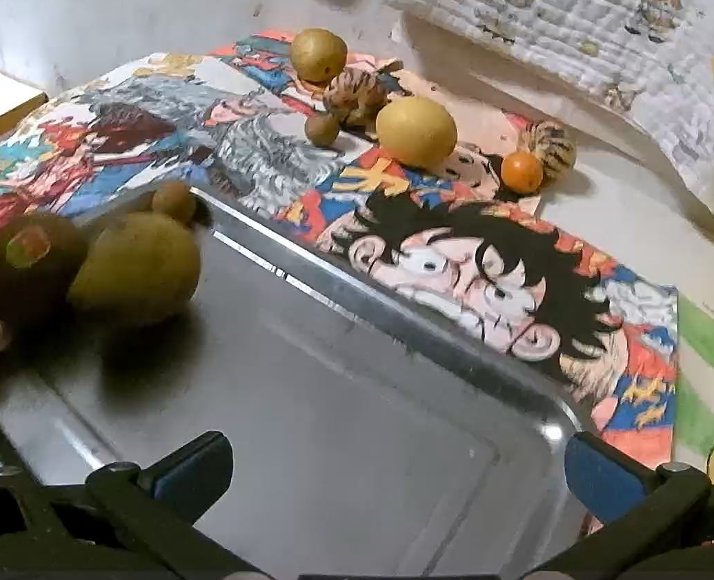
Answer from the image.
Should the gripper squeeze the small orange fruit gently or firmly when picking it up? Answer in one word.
Gently
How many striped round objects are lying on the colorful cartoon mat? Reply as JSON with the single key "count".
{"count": 2}
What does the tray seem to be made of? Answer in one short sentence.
It seems to be made of shiny metal.
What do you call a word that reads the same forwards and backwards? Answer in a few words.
It's called a palindrome.
How far away from the viewer does the tray at (324, 286) sit in inches?
10.9 inches or so.
Depth-wise, point (343, 243) or point (481, 362): which comes first?
It looks like point (481, 362) is nearer.
